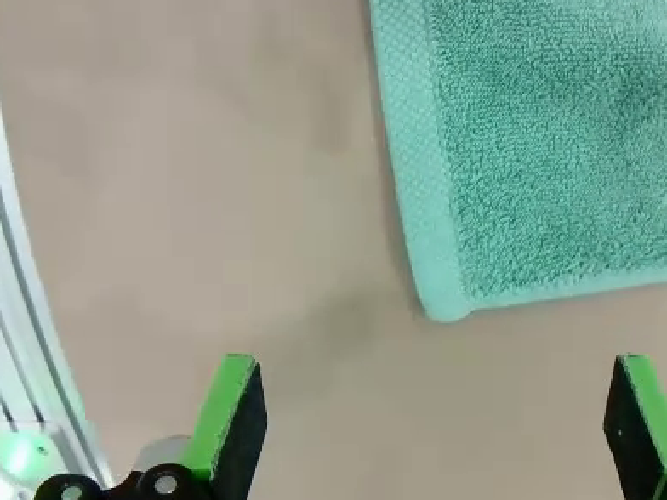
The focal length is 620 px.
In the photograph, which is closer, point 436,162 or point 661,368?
point 436,162

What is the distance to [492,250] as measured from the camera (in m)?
0.204

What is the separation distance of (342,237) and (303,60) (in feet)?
0.195

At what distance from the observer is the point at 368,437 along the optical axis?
23.8 cm

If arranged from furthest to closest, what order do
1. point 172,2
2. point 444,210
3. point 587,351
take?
point 587,351 > point 444,210 > point 172,2

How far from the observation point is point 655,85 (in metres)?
0.180

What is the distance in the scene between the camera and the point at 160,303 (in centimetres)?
21.7

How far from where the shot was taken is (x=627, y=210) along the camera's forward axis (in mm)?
198

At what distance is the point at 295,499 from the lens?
0.253 meters

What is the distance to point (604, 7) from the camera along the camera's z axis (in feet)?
0.560

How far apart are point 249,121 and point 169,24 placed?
0.132 feet

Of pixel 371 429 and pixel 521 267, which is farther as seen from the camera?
pixel 371 429

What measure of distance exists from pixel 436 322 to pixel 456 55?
0.093m

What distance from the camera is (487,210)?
0.654ft

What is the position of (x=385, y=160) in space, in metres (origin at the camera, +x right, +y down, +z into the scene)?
(0.016, -0.028, 0.195)

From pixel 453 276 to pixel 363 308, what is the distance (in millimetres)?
33

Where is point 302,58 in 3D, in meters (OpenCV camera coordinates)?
(-0.010, -0.058, 0.183)

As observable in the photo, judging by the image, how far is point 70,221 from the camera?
0.205 meters

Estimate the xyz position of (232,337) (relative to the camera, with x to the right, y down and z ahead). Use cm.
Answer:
(-3.7, 3.2, 22.1)

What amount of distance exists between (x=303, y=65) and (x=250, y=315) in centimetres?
8.9

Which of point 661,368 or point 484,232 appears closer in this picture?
point 484,232

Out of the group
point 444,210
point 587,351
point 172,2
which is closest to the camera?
point 172,2

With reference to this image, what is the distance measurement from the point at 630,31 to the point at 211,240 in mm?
155
